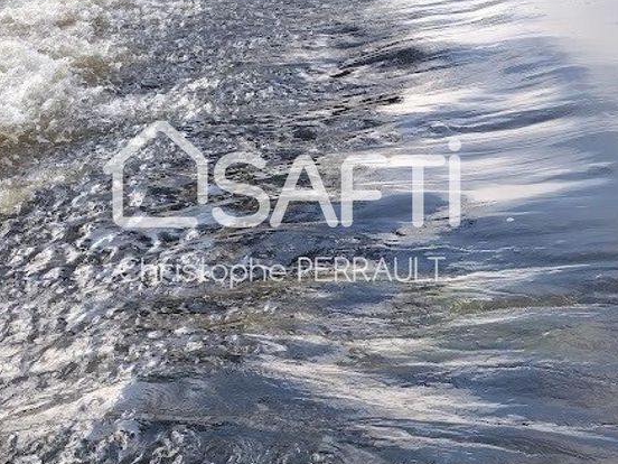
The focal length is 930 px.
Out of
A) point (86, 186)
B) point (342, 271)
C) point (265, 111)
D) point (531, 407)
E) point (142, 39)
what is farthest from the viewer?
point (142, 39)

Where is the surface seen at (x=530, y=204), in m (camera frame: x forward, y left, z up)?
(5.11, -1.21, 0.15)

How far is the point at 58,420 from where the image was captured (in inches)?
140

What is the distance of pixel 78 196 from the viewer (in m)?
5.55

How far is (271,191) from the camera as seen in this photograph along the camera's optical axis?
5592 millimetres

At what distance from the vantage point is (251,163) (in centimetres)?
600

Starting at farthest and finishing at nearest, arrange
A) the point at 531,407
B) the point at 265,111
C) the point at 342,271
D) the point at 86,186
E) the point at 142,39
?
the point at 142,39 → the point at 265,111 → the point at 86,186 → the point at 342,271 → the point at 531,407

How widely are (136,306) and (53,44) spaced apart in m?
4.13

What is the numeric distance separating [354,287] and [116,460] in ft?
5.16

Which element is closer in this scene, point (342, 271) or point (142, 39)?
point (342, 271)

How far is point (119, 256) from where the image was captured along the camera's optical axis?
490 cm

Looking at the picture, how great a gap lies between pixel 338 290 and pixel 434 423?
1.09 m

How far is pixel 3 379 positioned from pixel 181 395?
80 cm

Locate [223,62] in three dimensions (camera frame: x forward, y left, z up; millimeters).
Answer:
(7849, 729, 1442)

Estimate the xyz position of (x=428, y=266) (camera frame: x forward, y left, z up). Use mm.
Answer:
(4634, -589, -168)

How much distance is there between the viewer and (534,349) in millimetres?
3914

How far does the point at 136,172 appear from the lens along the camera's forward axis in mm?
5886

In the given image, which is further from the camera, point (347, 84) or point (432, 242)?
point (347, 84)

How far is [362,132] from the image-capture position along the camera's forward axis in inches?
249

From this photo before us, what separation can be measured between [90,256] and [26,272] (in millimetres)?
342

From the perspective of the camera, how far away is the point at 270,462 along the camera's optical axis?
3.32 meters

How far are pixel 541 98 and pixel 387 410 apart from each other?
3.50m

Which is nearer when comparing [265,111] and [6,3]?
[265,111]
